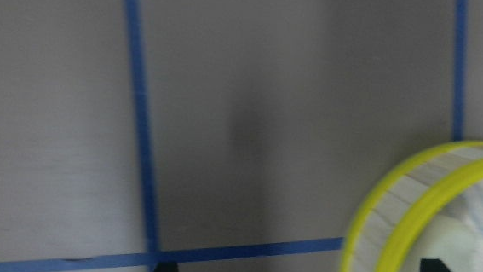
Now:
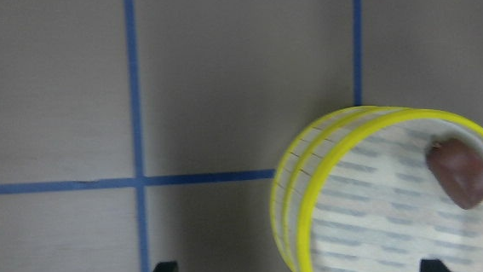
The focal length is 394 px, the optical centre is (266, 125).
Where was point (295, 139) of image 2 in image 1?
[370, 196]
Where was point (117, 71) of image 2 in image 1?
[118, 104]
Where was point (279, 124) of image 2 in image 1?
[348, 175]
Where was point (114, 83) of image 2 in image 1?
[115, 122]
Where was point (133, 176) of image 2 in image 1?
[144, 250]
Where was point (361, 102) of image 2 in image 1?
[462, 141]
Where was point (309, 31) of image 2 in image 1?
[392, 42]
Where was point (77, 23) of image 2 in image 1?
[60, 37]
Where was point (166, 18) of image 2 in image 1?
[187, 26]
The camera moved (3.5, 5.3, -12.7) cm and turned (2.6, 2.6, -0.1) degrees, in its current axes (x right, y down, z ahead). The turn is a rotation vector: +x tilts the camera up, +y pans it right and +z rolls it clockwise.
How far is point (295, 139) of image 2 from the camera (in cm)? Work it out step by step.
Match in image 1: (370, 196)
Lens distortion: small
With the camera's turn undone = (370, 196) rotated by (-2.6, -2.6, 0.1) degrees = (352, 214)
Shift in y = 214 - 139 = 75 px
Pixels from centre = 214 - 125 = 89 px
Depth = (focal length * move down - pixels from centre * move ahead) / shift = (394 * 5.3 - 89 * (-12.7)) / 75 = (2088.2 - (-1130.3)) / 75 = 3218.5 / 75 = 42.9 cm
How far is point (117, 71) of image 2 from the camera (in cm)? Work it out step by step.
Match in image 1: (118, 104)
Lens distortion: small
With the camera's turn undone = (118, 104) rotated by (-2.6, -2.6, 0.1) degrees = (97, 121)
Shift in y = 121 - 71 = 50 px
Pixels from centre = 121 - 125 = -4 px
Depth = (focal length * move down - pixels from centre * move ahead) / shift = (394 * 5.3 - (-4) * (-12.7)) / 50 = (2088.2 - 50.8) / 50 = 2037.4 / 50 = 40.7 cm
